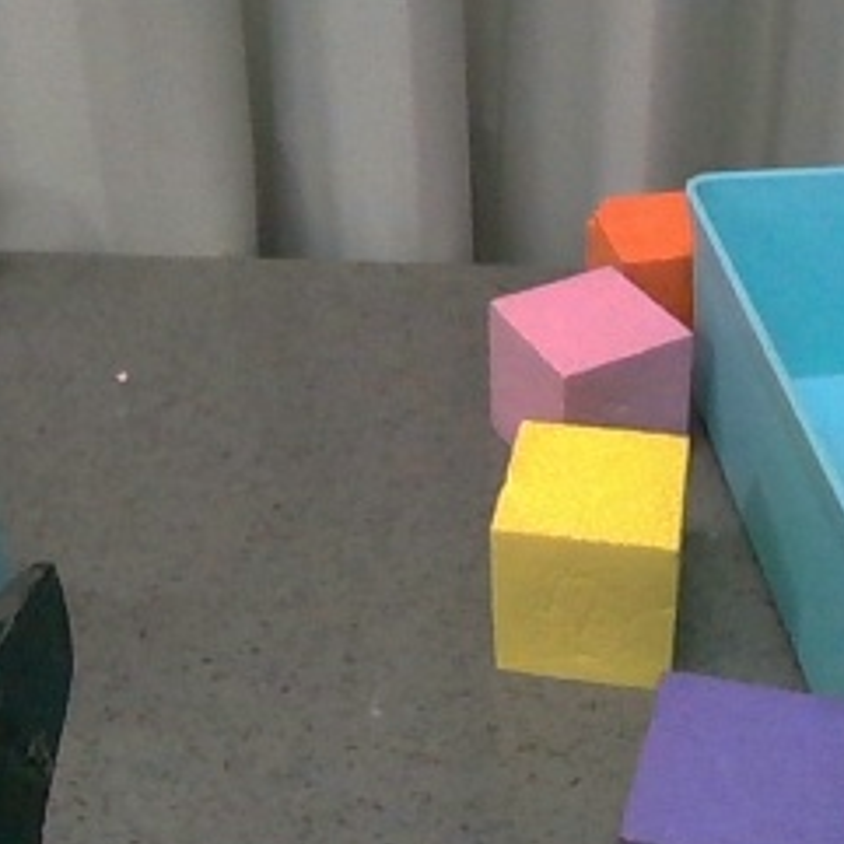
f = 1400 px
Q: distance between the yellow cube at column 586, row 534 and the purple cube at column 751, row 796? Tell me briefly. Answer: 10.4 cm or so.
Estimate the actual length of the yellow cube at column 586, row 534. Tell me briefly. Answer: 8.2 cm or so.
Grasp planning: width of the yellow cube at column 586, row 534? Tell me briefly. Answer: 5.8 cm
